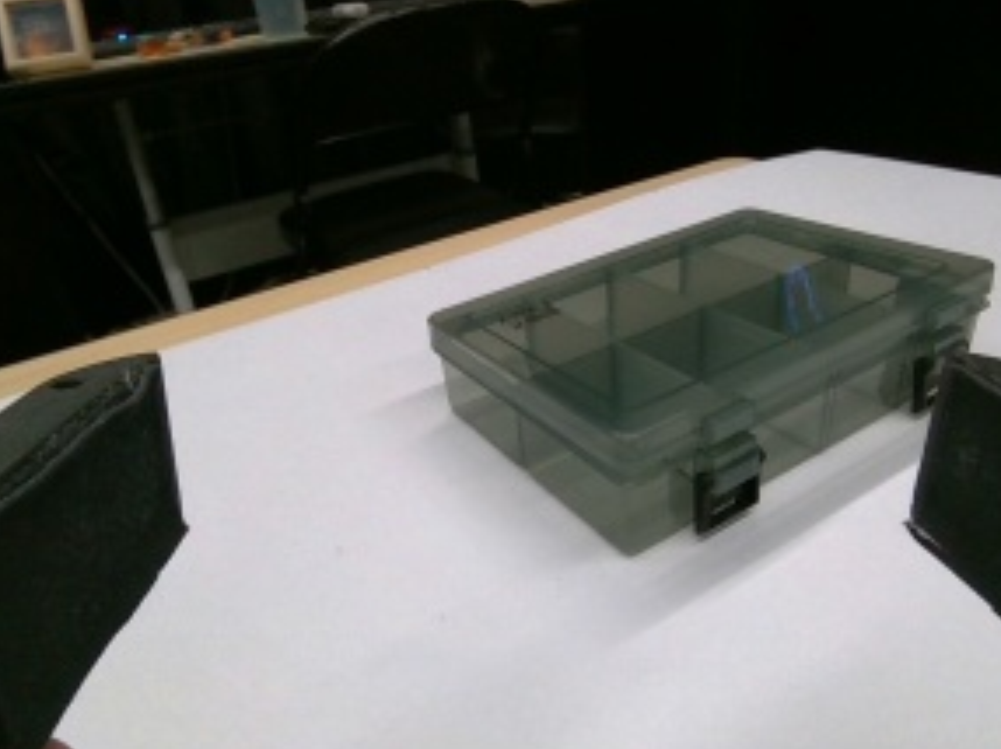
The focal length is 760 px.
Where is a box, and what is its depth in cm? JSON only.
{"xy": [659, 369], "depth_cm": 28.1}
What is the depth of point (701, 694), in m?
0.21
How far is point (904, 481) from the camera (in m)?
0.27
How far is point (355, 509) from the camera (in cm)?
29.2
